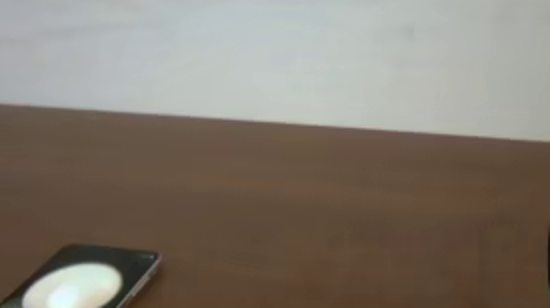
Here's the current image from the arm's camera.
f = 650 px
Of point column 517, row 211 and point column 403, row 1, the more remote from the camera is point column 403, row 1.
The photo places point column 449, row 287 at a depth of 39.6 centimetres.
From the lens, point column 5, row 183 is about 58.7 centimetres away.
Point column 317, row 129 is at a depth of 64.5 centimetres.
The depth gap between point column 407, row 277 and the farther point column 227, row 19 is 22.7 centimetres.
